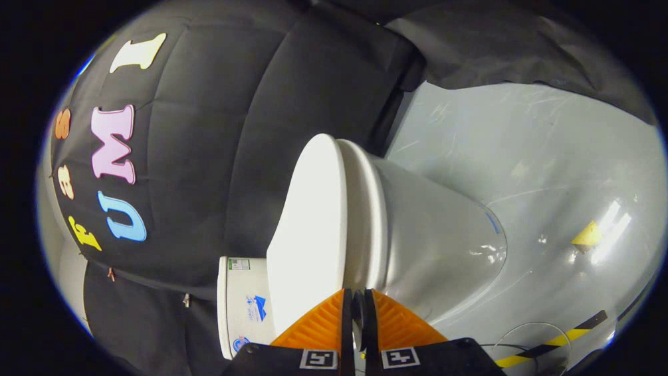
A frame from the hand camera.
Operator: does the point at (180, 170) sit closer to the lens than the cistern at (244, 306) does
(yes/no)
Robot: No.
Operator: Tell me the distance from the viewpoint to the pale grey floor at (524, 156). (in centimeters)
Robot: 31.5 centimeters.
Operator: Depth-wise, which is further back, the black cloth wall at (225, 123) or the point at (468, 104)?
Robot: The black cloth wall at (225, 123).
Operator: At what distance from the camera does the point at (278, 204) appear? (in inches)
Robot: 39.6 inches.
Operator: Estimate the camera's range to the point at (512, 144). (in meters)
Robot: 0.348 meters.
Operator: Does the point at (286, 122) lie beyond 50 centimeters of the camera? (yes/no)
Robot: Yes.
